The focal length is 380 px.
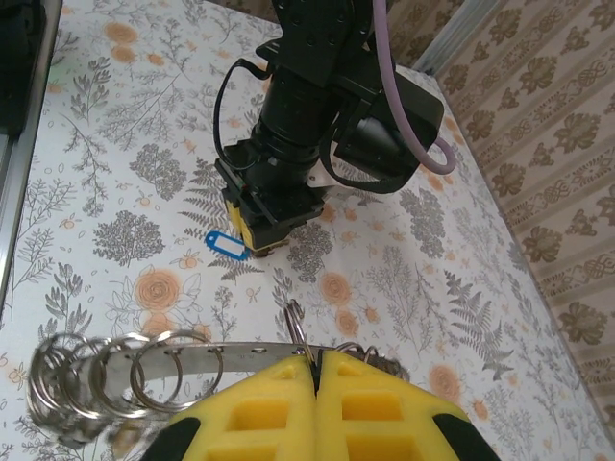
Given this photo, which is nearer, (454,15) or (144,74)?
(144,74)

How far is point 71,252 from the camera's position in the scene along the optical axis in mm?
333

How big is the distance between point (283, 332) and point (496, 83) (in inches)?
27.03

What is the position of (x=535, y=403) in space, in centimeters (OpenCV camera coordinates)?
(29.9, 23.0, 49.2)

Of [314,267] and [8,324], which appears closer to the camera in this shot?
[8,324]

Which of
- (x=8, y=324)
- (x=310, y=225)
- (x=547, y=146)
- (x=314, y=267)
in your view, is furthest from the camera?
(x=547, y=146)

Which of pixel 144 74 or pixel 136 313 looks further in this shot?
pixel 144 74

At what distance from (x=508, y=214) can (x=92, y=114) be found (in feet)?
2.298

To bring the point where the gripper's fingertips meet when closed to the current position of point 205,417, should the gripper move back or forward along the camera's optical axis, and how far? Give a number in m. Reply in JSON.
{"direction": "back", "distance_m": 0.030}

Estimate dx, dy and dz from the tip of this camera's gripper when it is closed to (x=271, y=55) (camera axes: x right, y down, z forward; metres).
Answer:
(-0.025, -0.145, 0.140)

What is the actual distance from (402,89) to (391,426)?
0.238m

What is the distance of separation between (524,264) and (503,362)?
21.3 cm

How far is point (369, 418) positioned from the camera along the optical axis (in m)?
0.072

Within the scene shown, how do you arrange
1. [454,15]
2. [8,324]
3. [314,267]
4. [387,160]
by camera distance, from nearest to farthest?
[387,160] < [8,324] < [314,267] < [454,15]

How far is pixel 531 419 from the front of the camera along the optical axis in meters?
0.476

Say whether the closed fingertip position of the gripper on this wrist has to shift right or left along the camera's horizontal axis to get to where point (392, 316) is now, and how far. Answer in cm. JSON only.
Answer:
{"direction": "right", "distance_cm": 9.9}

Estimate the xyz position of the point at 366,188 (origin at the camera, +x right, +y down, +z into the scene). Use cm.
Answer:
(4.3, -3.2, 29.0)

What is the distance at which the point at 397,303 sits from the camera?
472mm

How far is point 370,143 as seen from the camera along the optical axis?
258mm

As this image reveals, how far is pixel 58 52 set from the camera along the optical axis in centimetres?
43.1

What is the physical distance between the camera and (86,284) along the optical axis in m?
0.325

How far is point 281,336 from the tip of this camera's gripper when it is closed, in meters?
0.298

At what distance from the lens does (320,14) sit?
20.3 cm

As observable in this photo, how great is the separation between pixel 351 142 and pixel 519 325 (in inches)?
18.00

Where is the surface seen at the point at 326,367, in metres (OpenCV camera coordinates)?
(0.003, 0.030, 0.081)

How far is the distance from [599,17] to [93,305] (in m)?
0.824

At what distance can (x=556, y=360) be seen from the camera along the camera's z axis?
55.4 cm
